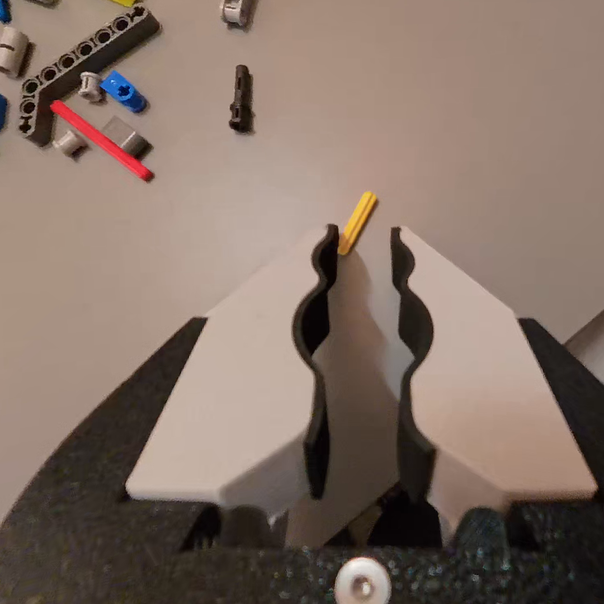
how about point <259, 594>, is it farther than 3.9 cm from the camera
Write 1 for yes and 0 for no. 1
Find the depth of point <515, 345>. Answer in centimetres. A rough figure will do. 8 cm
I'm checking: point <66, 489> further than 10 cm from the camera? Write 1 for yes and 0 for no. 0
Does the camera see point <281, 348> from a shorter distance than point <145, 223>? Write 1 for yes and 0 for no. 1
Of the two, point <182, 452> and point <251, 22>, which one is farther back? Point <251, 22>
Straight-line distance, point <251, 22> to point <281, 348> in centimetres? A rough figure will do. 14 cm
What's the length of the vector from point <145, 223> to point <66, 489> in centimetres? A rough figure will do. 12 cm
